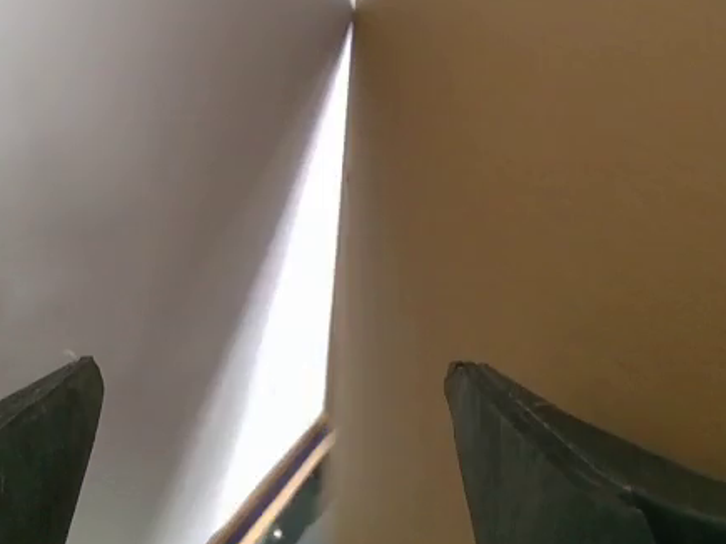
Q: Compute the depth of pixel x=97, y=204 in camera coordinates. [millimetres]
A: ~237 millimetres
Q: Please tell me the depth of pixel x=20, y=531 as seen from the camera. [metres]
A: ~0.100 metres
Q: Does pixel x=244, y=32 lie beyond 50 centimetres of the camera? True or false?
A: False
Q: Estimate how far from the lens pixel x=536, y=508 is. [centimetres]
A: ~10.0 centimetres
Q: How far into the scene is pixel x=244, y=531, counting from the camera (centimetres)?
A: ~39.8 centimetres
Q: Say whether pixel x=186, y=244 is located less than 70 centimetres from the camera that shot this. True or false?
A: True
